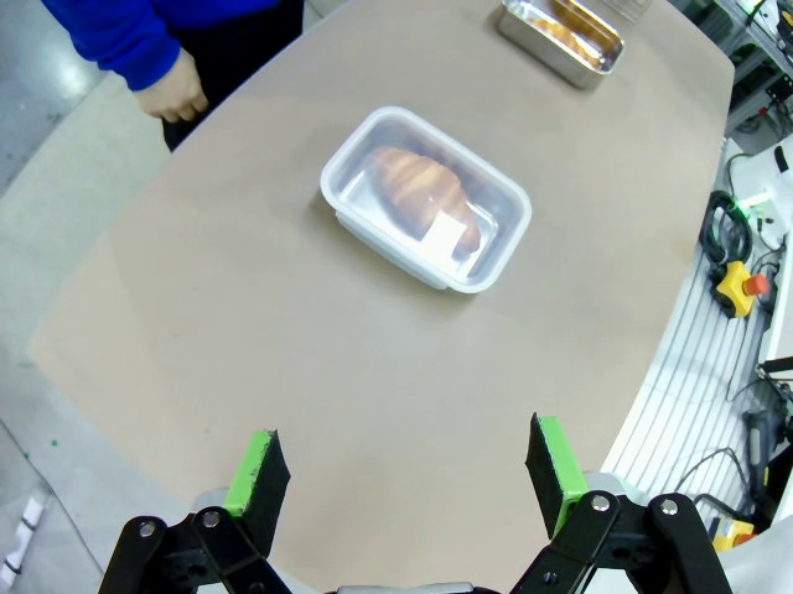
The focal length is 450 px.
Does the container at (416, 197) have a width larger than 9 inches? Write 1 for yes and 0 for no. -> 0
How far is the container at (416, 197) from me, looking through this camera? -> about 43.8 centimetres
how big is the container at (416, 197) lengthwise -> about 19.6 centimetres
